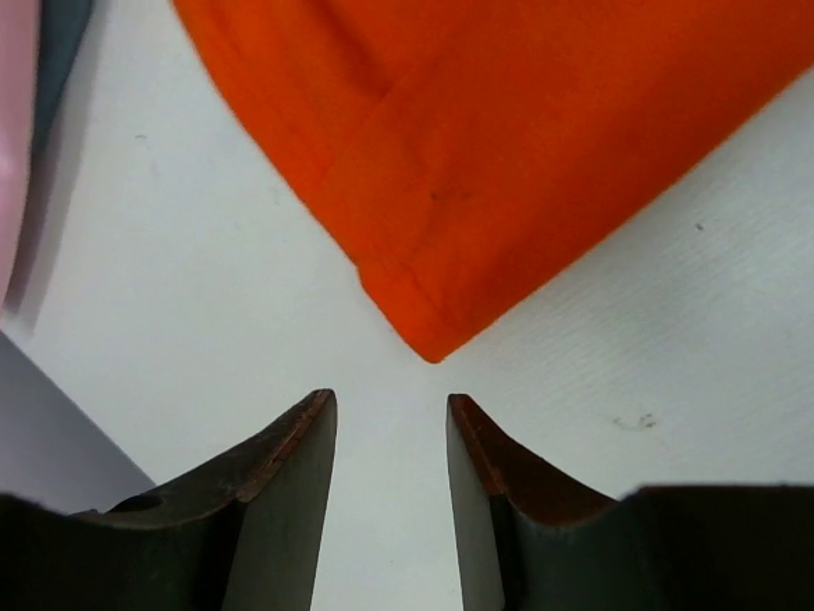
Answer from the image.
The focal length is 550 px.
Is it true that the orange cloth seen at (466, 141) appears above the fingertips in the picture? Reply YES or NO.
YES
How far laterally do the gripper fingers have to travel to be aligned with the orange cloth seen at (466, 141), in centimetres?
Right by 2.6 centimetres
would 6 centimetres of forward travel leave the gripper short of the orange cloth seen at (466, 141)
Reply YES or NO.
YES
